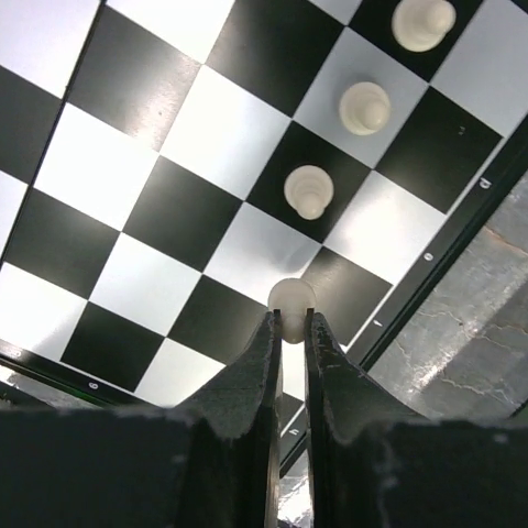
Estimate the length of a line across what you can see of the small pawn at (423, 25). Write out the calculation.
True size ~ 1.8 cm
Edges: (392, 25), (453, 25)
Size in pixels = 453 - 392 = 61 px
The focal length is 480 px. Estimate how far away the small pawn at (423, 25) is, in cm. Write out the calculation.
Depth = focal length * true size / size in pixels = 480 * 1.8 / 61 = 14.2 cm
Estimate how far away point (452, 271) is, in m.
0.195
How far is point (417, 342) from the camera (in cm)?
20.9
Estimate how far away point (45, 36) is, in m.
0.139
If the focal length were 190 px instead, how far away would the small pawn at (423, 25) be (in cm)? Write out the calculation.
Depth = focal length * true size / size in pixels = 190 * 1.8 / 61 = 5.6 cm
